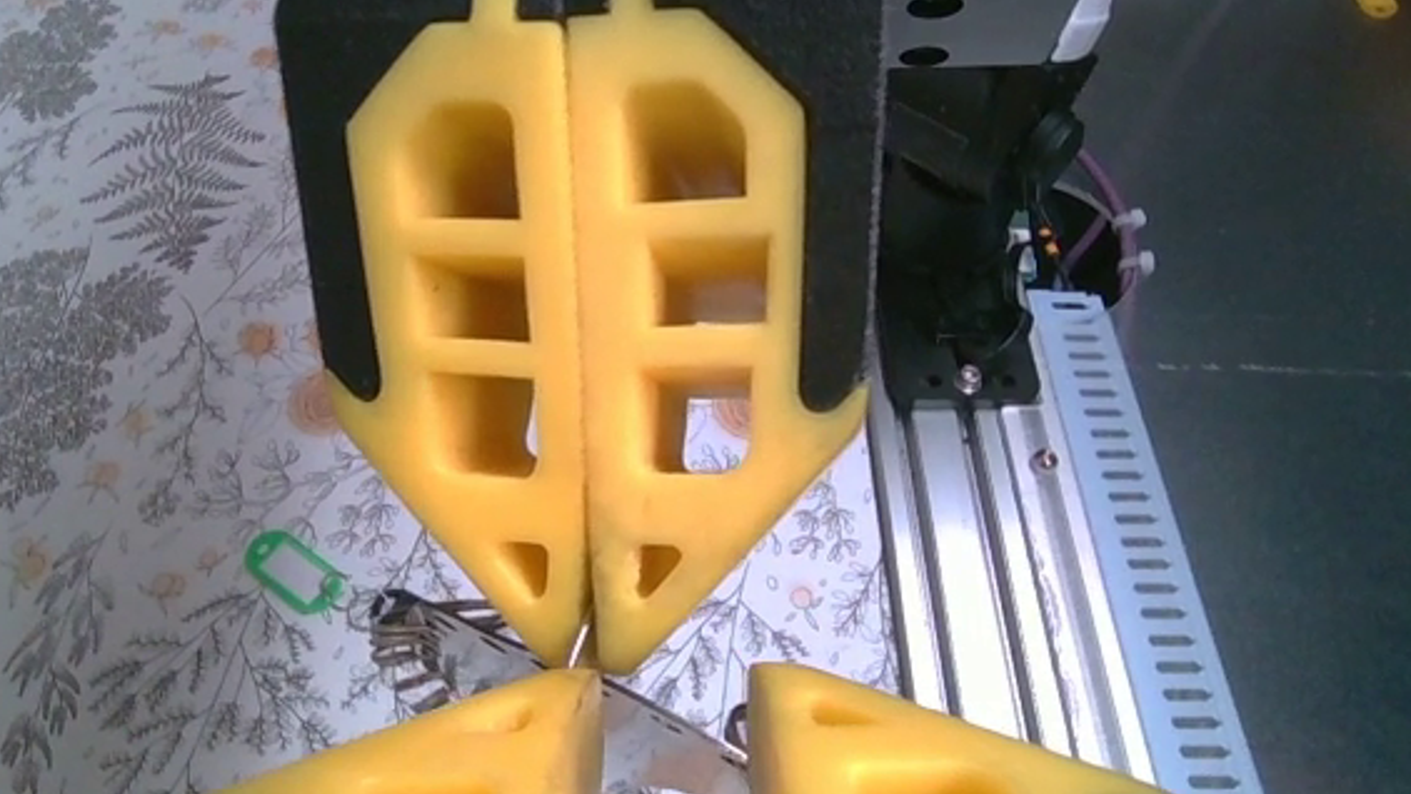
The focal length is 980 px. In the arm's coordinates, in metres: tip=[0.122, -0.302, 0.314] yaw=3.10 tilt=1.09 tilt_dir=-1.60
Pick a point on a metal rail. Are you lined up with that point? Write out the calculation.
Metal rail: at (1045, 503)
Going straight down, the gripper lands: below the picture
Gap right in the picture ≈ 0.167 m
Gap up in the picture ≈ 0.176 m
Picture right, in the arm's axes = (cos(yaw), sin(yaw)) = (cos(3.10), sin(3.10)) = (-0.999, 0.042)
Picture up, in the arm's axes = (-sin(yaw), cos(yaw)) = (-0.042, -0.999)
Move = gap right × picture right + gap up × picture up = 0.167 × (-0.999, 0.042) + 0.176 × (-0.042, -0.999) = (-0.174, -0.169) m
New position = tip + move = (0.122, -0.302) + (-0.174, -0.169) = (-0.052, -0.471) m
Distance to move = √((-0.174)² + (-0.169)²) = 0.243 m
Lined up (within 0.02 m)? 0.243 ≥ 0.02, so no
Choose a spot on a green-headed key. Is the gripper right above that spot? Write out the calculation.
Green-headed key: at (285, 568)
Going straight down, the gripper lands: below the picture
Gap right in the picture ≈ -0.167 m
Gap up in the picture ≈ 0.146 m
Picture right, in the arm's axes = (cos(yaw), sin(yaw)) = (cos(3.10), sin(3.10)) = (-0.999, 0.042)
Picture up, in the arm's axes = (-sin(yaw), cos(yaw)) = (-0.042, -0.999)
Move = gap right × picture right + gap up × picture up = -0.167 × (-0.999, 0.042) + 0.146 × (-0.042, -0.999) = (0.161, -0.153) m
New position = tip + move = (0.122, -0.302) + (0.161, -0.153) = (0.283, -0.455) m
Distance to move = √(0.161² + (-0.153)²) = 0.222 m
Lined up (within 0.02 m)? 0.222 ≥ 0.02, so no
